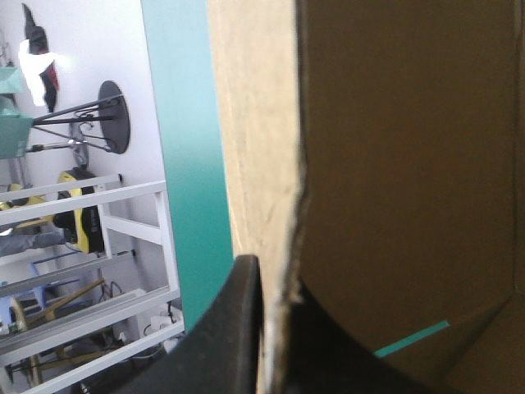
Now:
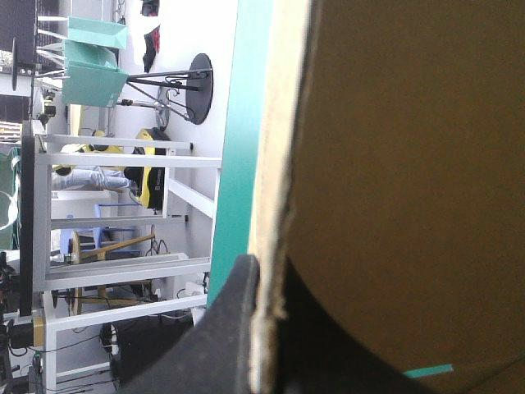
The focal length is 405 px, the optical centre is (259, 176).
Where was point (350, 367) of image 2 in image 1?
on the gripper
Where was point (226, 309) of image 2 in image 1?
on the gripper
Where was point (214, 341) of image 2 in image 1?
on the gripper
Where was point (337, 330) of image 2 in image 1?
on the gripper
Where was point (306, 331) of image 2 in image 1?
on the gripper
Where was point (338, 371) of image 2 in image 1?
on the gripper
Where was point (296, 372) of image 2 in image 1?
on the gripper
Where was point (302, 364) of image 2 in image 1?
on the gripper
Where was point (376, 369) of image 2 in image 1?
on the gripper
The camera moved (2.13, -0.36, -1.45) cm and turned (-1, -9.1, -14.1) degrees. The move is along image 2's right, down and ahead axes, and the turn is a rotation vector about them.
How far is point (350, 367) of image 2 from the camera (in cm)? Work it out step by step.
In image 1: it moves with the camera, so can't triangulate
Depth by eye ~ 6.4 cm
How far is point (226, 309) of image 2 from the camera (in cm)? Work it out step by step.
In image 1: it moves with the camera, so can't triangulate
Depth by eye ~ 8.6 cm
